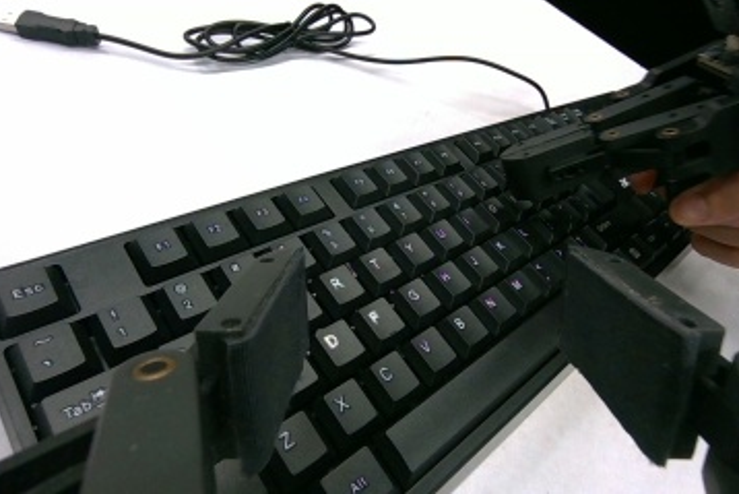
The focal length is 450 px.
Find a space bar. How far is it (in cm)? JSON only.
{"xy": [426, 433], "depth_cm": 14.2}
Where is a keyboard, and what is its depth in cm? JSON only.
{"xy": [436, 253], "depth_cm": 19.5}
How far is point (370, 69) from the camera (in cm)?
31.7
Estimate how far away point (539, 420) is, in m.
0.18
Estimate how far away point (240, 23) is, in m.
0.28
